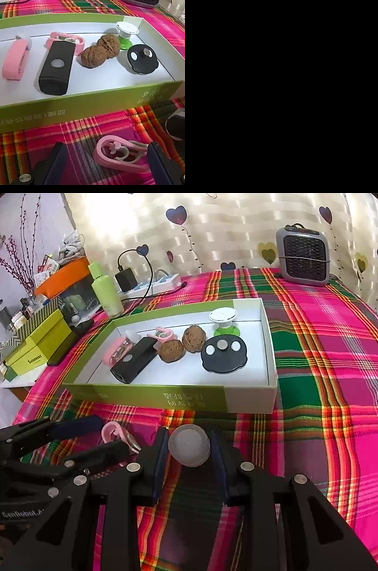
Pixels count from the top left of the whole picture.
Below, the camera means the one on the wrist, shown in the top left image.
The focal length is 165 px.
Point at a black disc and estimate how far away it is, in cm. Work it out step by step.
Pixel: (143, 59)
Edges: (136, 44), (149, 74)
Size in the image = sqrt((149 - 136)^2 + (74 - 44)^2) = 33 px
Real size ≈ 4.1 cm
Distance from the camera = focal length * real size / size in the image = 165 * 4.1 / 33 = 20.5 cm
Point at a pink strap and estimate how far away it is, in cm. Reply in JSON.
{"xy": [14, 59], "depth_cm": 14.0}
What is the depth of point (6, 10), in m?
0.246
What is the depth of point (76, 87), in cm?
16.6
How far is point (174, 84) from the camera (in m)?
0.158
